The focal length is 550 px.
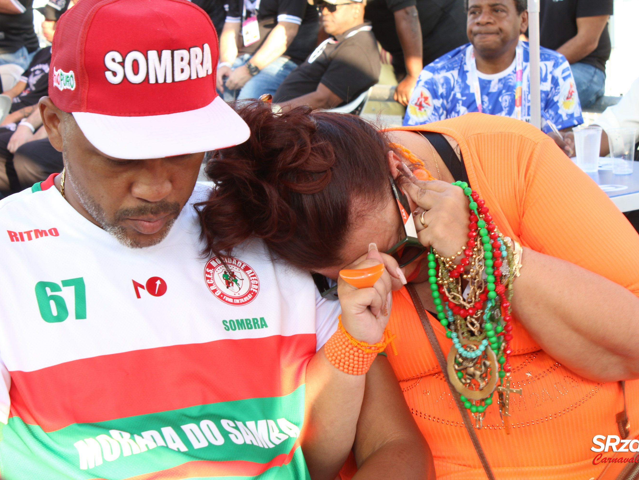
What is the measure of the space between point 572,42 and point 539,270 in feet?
14.2

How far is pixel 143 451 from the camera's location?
4.17 ft

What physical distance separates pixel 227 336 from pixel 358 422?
0.44 meters

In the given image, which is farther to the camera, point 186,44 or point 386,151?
point 386,151

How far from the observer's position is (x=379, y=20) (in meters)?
5.18

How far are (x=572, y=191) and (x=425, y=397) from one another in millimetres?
704

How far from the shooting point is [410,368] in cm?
160

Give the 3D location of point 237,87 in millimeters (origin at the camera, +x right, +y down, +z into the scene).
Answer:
(-804, -1503, 5439)

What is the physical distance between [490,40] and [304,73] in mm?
1598

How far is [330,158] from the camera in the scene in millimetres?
1373

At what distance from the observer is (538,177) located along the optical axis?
4.96 ft

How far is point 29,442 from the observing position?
1.20 metres

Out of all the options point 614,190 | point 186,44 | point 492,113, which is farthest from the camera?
point 492,113

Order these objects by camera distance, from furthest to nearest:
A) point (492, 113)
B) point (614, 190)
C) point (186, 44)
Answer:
point (492, 113) > point (614, 190) > point (186, 44)

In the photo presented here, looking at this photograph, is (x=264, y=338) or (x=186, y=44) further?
(x=264, y=338)

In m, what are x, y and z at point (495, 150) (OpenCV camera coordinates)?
(0.51, -0.26, 1.59)

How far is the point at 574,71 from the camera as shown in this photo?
4973mm

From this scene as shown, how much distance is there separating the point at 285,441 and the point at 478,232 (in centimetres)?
73

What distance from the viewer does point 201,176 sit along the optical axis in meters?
1.84

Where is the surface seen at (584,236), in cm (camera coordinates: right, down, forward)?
(69, -1, 144)

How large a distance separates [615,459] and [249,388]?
39.5 inches

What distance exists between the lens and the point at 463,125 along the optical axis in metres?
1.68
